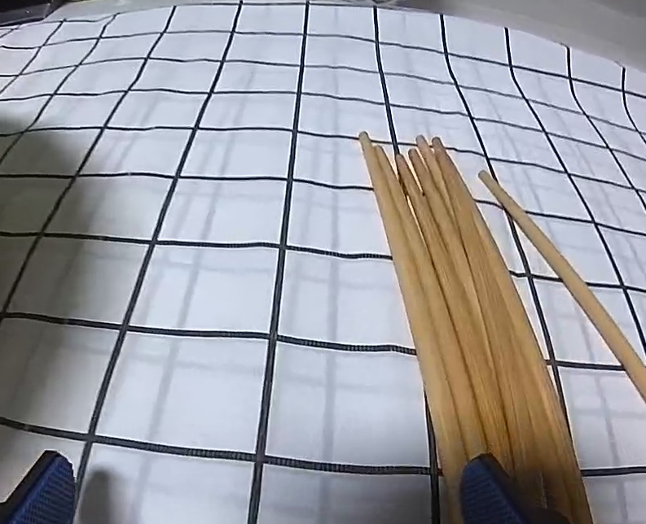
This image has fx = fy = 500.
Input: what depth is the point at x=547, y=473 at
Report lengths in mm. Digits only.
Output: 122
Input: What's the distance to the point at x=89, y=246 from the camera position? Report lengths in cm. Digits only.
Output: 16.9
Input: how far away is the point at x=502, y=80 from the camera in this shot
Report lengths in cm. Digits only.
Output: 30.2
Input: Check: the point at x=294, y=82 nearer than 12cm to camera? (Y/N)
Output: N.
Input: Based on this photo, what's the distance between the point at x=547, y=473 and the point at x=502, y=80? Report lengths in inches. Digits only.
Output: 10.2
